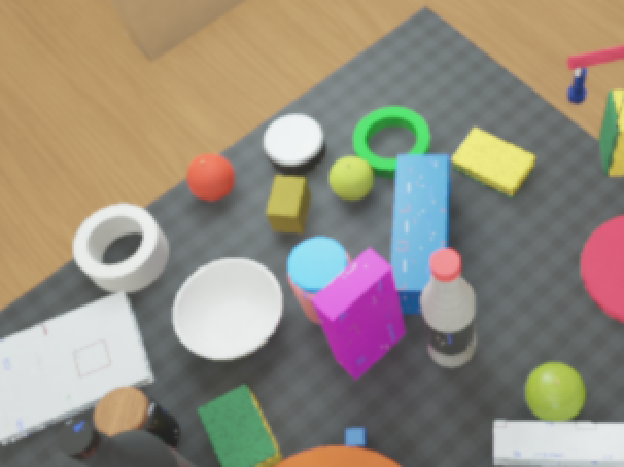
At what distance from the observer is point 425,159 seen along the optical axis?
3.500ft

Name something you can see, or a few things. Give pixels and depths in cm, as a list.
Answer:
- box (361, 313): 88.9 cm
- block (289, 204): 109.7 cm
- can (295, 145): 115.8 cm

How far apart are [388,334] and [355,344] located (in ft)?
0.22

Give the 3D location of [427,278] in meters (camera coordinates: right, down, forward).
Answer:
(0.140, 0.055, 0.982)

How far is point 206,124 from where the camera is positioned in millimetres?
2469

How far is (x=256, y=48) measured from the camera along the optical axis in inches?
101.71

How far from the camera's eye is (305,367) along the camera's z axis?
103.0cm

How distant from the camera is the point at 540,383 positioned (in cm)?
90.1

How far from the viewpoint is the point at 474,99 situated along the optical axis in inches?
46.72

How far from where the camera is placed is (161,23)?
254.2 cm

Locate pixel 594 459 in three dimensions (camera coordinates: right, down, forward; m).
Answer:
(0.315, 0.255, 0.869)

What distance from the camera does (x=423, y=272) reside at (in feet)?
3.24
